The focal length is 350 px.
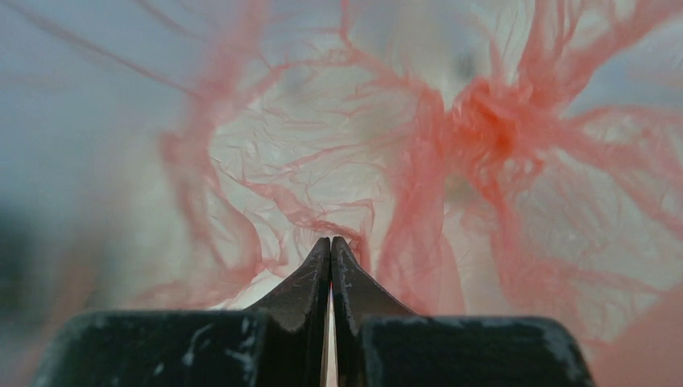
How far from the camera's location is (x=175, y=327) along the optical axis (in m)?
0.03

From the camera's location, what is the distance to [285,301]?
8.1 cm

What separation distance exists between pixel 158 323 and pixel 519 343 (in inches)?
1.34

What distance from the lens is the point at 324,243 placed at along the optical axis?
0.13 metres

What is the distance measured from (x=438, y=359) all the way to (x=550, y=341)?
0.036 ft

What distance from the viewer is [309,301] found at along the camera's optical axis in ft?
0.27

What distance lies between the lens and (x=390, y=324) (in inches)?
1.31

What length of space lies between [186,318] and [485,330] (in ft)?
0.09

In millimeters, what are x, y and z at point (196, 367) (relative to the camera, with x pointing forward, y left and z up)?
(30, 13, -15)

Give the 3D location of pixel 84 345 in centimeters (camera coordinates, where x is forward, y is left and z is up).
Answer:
(3.1, 2.4, -1.4)

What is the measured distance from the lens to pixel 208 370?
0.099ft

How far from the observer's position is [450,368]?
0.03 metres

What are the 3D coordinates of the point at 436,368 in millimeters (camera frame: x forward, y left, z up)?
(31, -8, -15)

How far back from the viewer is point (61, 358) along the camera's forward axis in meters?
0.03

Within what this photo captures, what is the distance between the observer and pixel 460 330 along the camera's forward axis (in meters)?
0.03
